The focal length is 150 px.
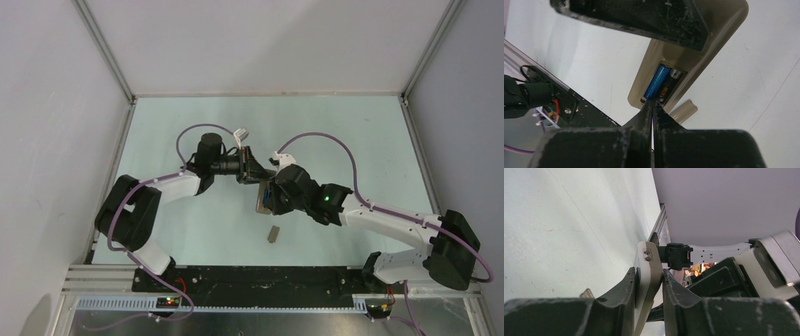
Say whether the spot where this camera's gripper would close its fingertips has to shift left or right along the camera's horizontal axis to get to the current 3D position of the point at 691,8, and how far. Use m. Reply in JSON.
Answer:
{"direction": "right", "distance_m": 0.021}

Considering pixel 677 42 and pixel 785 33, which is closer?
pixel 677 42

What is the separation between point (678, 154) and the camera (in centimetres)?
3.1

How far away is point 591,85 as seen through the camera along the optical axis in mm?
348

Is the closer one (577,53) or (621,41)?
(621,41)

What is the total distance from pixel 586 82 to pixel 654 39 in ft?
0.954

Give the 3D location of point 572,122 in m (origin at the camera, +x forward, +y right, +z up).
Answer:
(0.382, -0.206, -0.098)

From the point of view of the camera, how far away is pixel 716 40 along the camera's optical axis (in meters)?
0.094

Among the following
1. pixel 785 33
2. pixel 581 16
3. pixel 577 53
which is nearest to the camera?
pixel 581 16

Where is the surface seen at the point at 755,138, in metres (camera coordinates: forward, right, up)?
(0.232, 0.160, -0.083)

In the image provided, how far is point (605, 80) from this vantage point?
330 mm

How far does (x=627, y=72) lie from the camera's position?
0.307 meters

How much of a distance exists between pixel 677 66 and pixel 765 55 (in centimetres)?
17.9

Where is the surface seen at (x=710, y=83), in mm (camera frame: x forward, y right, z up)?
(248, 95, 1)

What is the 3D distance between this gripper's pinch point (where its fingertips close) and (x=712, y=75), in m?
0.141

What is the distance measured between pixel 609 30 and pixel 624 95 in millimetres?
139

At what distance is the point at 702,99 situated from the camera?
0.256m

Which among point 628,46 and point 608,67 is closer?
point 628,46

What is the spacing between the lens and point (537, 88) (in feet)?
1.158

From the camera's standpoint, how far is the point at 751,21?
216mm

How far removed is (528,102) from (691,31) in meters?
0.391

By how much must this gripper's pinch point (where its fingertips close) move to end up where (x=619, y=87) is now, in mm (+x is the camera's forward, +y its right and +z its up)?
(169, -71, 11)

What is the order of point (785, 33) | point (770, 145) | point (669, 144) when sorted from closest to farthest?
point (669, 144) → point (785, 33) → point (770, 145)

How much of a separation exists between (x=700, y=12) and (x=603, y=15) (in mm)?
56

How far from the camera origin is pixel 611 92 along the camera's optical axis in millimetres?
329

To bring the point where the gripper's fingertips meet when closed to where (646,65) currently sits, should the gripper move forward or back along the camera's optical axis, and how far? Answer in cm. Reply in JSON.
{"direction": "back", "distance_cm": 2.9}

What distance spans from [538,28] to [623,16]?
0.438 m
